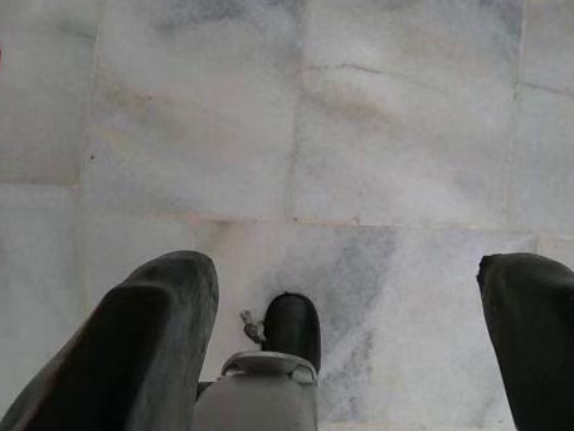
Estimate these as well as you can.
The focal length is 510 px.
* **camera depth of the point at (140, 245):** 0.663 metres
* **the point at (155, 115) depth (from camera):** 0.677 metres
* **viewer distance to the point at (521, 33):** 0.644 metres
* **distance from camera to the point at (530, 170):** 0.627 metres
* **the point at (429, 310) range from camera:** 0.619 metres
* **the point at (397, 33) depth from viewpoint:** 0.658 metres
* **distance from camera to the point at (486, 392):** 0.605 metres
